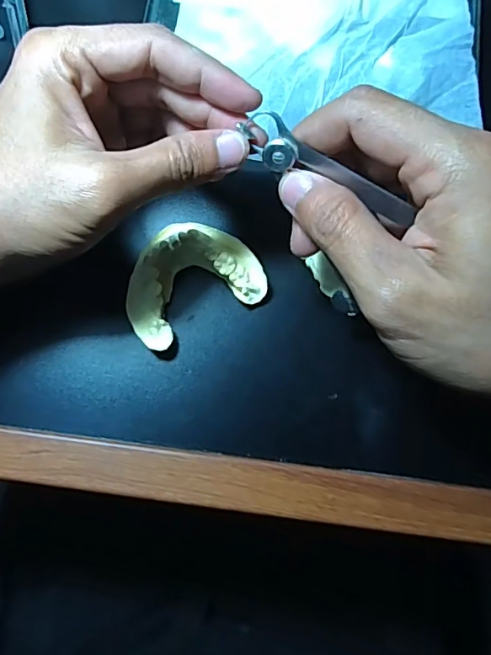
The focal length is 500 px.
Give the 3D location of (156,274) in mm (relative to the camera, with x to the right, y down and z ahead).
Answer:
(-45, -27, 245)

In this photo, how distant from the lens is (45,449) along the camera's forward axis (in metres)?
0.253

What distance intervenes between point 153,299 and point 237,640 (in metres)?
0.334

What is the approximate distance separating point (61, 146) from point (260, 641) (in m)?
0.439

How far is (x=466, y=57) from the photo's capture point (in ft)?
0.910

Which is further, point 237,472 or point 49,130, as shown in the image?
point 237,472

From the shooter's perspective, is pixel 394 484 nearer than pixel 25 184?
No

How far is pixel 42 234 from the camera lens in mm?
175

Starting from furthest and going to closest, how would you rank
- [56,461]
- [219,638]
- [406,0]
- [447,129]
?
[219,638], [406,0], [56,461], [447,129]

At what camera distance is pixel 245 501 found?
259 mm

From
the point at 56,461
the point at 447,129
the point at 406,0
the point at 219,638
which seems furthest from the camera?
the point at 219,638

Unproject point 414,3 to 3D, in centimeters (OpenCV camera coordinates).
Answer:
(9.9, -19.0, 28.2)

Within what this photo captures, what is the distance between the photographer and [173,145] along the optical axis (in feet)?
0.609

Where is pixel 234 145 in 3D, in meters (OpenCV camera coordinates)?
(-0.004, -0.073, 0.191)

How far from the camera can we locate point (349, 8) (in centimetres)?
27.2

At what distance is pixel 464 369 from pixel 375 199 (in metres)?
0.070

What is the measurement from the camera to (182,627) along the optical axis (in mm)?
442

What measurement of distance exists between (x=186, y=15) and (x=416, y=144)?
0.182 metres

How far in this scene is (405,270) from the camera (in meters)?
0.172

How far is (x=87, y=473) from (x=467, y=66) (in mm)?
298

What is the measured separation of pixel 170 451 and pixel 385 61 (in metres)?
0.248

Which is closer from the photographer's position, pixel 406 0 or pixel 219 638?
pixel 406 0

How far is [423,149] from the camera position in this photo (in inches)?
6.51
